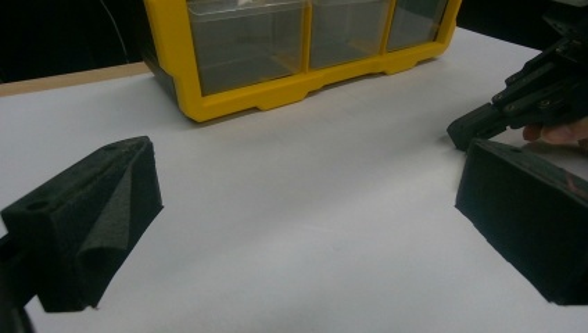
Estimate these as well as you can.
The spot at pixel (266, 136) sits 27.7 cm from the camera.
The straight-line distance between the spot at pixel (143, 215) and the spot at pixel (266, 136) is 20.2 cm.
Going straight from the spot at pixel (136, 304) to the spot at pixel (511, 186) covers 16.7 cm.
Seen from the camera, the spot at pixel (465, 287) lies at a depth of 16.5 cm.
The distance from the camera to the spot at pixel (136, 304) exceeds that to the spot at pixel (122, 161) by 7.9 cm.
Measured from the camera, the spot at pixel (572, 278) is 6.2 cm away.
